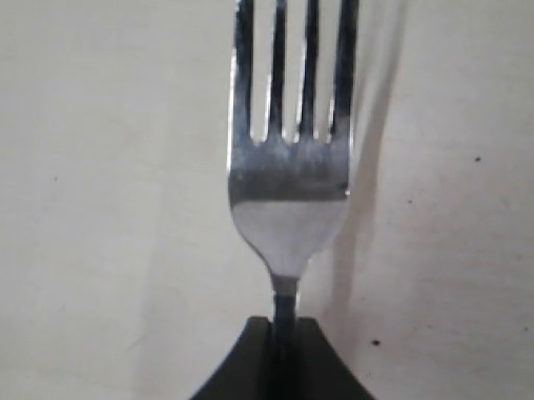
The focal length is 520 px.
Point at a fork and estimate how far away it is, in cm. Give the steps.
Location: (287, 184)
Edges: (228, 166), (349, 171)
Span in the image = sqrt((349 - 228)**2 + (171 - 166)**2) = 121 px
Real span ~ 2.6 cm
Depth = focal length * real span / span in the image = 520 * 2.6 / 121 = 11.2 cm
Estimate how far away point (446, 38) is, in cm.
13.0
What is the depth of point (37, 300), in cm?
16.9
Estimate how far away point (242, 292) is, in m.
0.147
